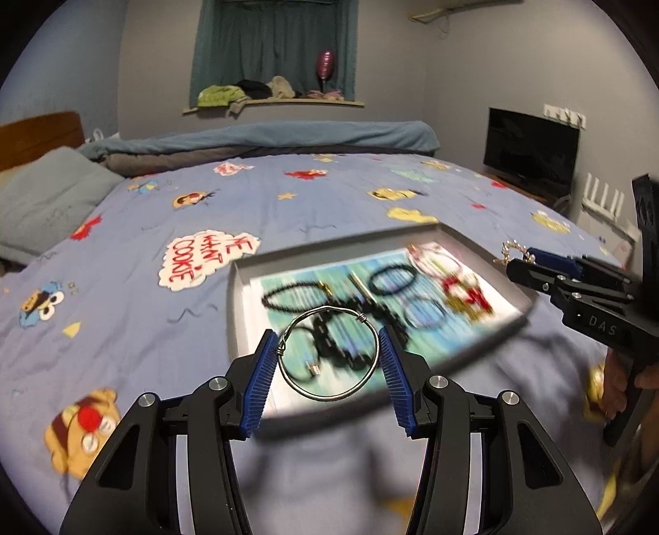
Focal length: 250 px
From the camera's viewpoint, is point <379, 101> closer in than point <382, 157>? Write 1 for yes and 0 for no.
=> 0
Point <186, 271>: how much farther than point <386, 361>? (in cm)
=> 19.2 cm
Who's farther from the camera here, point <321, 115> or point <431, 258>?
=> point <321, 115>
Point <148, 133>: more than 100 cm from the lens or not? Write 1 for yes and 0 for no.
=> 1
